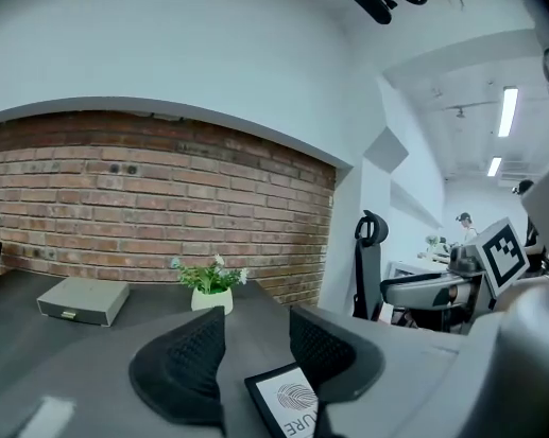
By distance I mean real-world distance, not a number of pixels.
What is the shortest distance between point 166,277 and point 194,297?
9.77 inches

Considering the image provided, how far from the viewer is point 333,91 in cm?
81.1

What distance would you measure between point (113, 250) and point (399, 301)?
79.5 cm

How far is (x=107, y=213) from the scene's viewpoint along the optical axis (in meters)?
0.410

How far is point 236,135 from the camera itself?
65.9cm

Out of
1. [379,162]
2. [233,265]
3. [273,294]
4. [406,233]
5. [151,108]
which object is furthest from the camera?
[406,233]

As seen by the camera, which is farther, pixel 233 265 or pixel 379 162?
pixel 379 162

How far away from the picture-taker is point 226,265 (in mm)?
663

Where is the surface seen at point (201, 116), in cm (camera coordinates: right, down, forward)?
(-25.8, -38.5, 50.4)

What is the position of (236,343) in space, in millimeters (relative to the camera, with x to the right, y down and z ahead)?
(-85, 294, 309)

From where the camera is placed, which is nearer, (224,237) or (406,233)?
(224,237)

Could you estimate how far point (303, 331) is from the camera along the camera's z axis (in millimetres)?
75

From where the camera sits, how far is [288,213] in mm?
823

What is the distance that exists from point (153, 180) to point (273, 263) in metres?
0.651

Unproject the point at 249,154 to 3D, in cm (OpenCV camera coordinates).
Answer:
(-11.0, -29.3, 69.5)

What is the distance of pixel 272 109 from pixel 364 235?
761 mm

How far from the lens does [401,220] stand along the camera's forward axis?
5.886 feet

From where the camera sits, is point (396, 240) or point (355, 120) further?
point (396, 240)

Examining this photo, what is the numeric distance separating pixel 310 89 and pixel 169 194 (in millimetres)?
835

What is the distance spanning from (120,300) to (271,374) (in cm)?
44.9

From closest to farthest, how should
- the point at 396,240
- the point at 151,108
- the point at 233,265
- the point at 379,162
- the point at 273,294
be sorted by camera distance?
1. the point at 151,108
2. the point at 233,265
3. the point at 273,294
4. the point at 379,162
5. the point at 396,240

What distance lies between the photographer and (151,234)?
500 millimetres

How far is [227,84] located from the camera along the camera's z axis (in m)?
0.495
